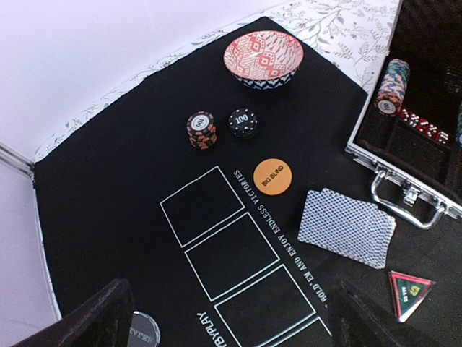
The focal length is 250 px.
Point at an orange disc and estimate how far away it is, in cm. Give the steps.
Position in the image: (271, 173)
Edge pixels: (253, 176), (291, 176)
Size in pixels = 291 - 253 = 38 px
Physical size ≈ 4.9 cm
Depth = focal length × physical size / size in pixels = 250 × 4.9 / 38 = 32.2 cm
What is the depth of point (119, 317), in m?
0.09
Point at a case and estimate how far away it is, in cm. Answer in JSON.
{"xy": [400, 169], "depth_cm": 24.7}
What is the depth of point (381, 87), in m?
0.29
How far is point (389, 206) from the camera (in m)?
0.26
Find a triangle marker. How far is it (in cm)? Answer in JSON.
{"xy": [409, 289], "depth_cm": 21.3}
